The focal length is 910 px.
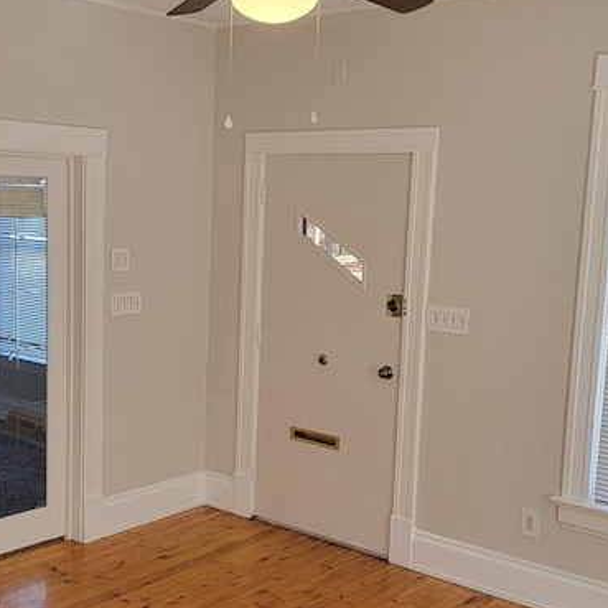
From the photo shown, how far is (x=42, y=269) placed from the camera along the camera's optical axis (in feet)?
14.6

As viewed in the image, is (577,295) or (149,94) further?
(149,94)

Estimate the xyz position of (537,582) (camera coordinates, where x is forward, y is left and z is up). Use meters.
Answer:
(4.13, -1.04, -1.25)

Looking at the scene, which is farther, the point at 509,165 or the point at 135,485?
the point at 135,485

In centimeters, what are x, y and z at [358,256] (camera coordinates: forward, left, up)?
(462, -27, 24)

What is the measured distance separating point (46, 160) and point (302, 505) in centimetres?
225

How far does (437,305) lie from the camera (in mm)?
4351

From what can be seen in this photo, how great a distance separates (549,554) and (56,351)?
8.34ft

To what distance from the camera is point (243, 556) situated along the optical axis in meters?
4.60

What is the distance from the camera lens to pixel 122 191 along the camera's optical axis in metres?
4.68

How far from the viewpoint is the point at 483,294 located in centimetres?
421

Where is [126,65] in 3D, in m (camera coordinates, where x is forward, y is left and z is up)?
(4.63, 0.91, 1.22)

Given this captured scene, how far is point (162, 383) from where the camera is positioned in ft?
16.5

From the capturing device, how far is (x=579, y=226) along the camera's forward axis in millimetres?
3935

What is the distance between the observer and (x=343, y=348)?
471cm

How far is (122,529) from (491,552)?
1939 mm

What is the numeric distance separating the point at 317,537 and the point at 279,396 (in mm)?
786

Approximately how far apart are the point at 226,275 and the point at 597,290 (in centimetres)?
209

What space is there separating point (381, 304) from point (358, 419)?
0.61 meters

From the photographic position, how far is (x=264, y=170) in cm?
495

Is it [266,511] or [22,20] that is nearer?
[22,20]
